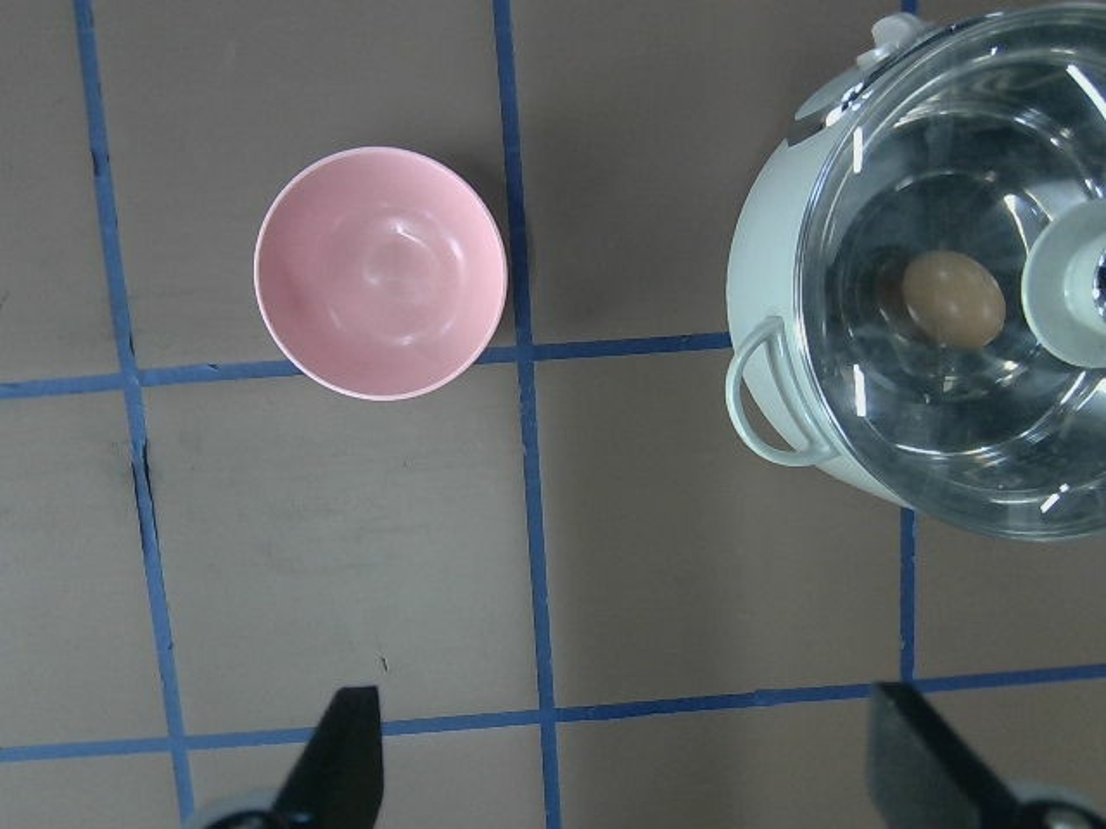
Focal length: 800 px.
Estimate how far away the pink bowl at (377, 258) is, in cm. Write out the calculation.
True size ≈ 13.3 cm
Edge pixels: (380, 147), (380, 399)
Apparent size = 399 − 147 = 252 px
Distance from the camera = focal length × true size / apparent size = 800 × 13.3 / 252 = 42.2 cm
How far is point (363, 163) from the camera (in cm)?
42.4
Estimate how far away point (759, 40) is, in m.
0.471
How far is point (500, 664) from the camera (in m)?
0.517
